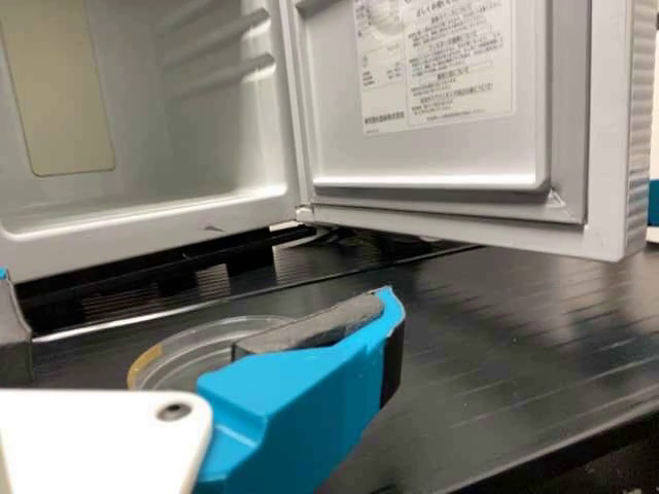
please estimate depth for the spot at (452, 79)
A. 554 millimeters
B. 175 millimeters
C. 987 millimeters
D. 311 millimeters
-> D. 311 millimeters
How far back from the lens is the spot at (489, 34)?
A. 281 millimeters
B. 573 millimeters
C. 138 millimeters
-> A. 281 millimeters
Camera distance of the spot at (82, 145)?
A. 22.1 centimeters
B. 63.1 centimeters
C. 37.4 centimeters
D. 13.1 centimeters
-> B. 63.1 centimeters
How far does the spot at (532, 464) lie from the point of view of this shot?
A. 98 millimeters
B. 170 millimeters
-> B. 170 millimeters
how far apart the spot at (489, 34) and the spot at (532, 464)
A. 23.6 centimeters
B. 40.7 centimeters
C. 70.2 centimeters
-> A. 23.6 centimeters
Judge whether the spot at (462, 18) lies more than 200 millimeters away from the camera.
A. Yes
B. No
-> A. Yes
